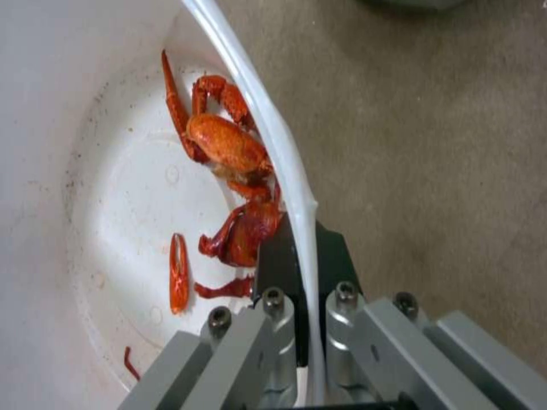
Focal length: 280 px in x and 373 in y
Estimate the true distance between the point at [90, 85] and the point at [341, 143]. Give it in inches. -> roughly 22.4 inches
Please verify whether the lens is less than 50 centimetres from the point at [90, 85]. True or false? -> true
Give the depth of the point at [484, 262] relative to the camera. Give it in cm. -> roughly 58.0 centimetres
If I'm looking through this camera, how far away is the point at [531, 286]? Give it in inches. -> roughly 21.8 inches
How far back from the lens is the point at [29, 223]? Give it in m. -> roughly 0.197 metres
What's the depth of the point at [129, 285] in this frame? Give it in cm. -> roughly 21.0 centimetres
